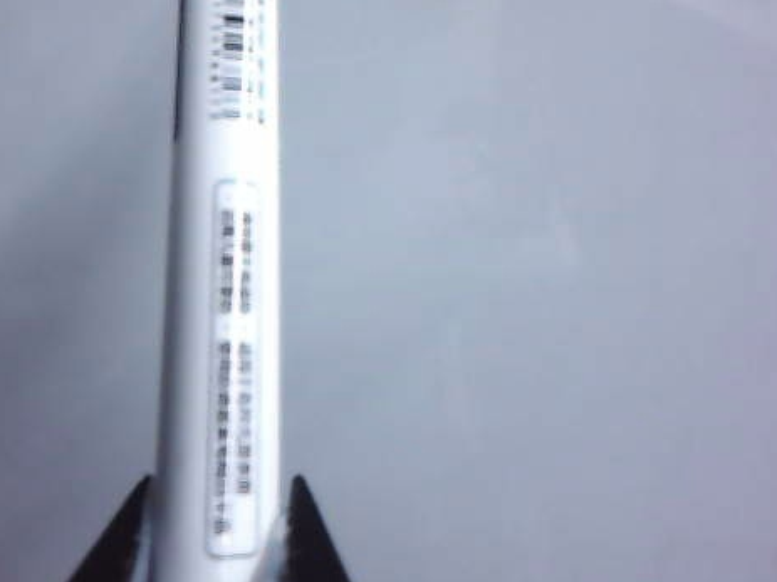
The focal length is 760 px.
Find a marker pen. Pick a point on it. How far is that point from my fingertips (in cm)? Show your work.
Where the fingertips would meet: at (225, 492), depth: about 9.6 cm
Marker pen: at (217, 448), depth: about 8.4 cm
Forward = object depth - fingertip depth = 8.4 - 9.6 = -1.2 cm
Right of the fingertips: about 0.0 cm
Down from the fingertips: about -0.9 cm
Total distance = sqrt(forward^2 + right^2 + down^2) = sqrt((-1.2)^2 + 0.0^2 + (-0.9)^2) = 1.5 cm
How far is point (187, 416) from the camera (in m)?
0.09
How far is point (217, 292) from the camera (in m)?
0.09
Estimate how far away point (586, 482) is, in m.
0.28
